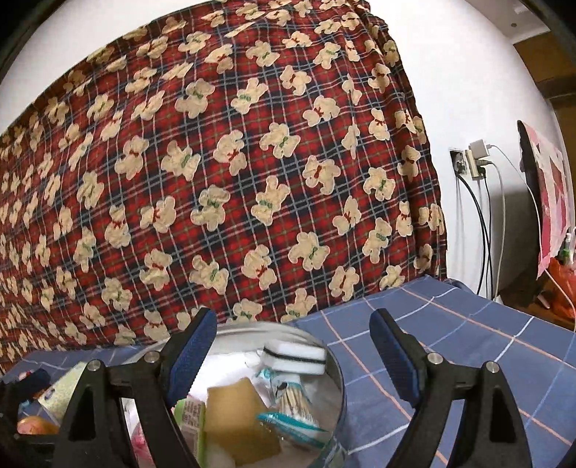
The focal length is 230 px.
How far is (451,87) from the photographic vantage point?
0.481 m

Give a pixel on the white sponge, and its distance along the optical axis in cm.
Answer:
(295,358), 18.7 cm

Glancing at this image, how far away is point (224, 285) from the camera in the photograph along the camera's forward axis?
15.36 inches

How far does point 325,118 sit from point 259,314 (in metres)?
0.398

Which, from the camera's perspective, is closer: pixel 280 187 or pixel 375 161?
pixel 280 187

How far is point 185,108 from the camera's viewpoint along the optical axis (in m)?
0.333

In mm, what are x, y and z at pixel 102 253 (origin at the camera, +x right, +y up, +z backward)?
(-350, -30, -318)

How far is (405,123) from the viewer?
0.399 m

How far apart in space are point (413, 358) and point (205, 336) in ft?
0.302

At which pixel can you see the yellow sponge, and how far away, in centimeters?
(238,418), 12.3 centimeters

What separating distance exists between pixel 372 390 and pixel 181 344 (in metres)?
0.214

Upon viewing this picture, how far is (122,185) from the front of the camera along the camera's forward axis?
319 millimetres

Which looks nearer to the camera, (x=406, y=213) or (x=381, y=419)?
(x=381, y=419)

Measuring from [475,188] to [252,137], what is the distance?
2.092 feet

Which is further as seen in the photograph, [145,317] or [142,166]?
[145,317]

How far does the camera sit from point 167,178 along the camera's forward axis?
0.346 meters

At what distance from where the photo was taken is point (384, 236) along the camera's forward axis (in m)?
0.434

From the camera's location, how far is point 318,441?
0.116m

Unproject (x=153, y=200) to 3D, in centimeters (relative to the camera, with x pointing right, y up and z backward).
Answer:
(-23.4, 6.2, -34.1)

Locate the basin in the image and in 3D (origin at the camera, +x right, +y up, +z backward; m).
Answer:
(335,368), at (0.044, -0.122, -0.177)
